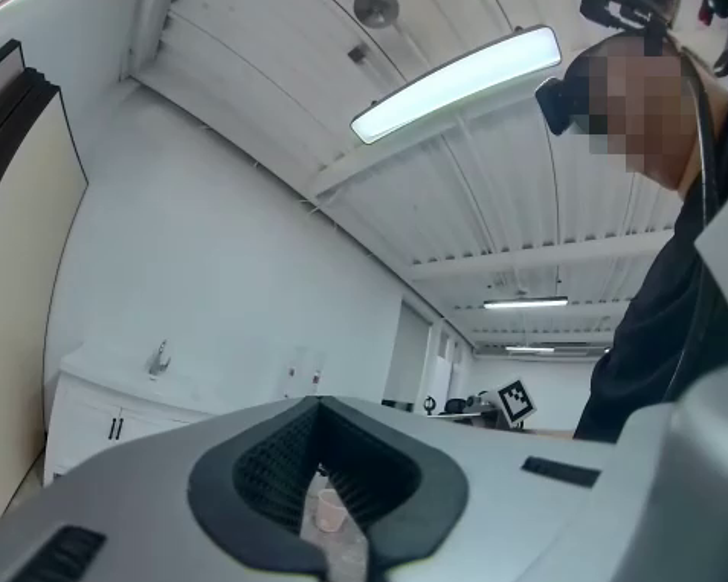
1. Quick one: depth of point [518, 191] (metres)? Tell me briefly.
Roughly 1.9 metres from the viewpoint.
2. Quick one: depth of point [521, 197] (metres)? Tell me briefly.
Roughly 1.9 metres from the viewpoint.
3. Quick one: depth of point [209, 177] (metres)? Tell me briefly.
Roughly 1.5 metres from the viewpoint.
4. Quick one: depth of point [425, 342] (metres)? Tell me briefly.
Roughly 4.8 metres from the viewpoint.
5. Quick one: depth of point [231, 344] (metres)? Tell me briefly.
Roughly 1.6 metres from the viewpoint.
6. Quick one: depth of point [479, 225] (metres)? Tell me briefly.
Roughly 2.4 metres from the viewpoint.
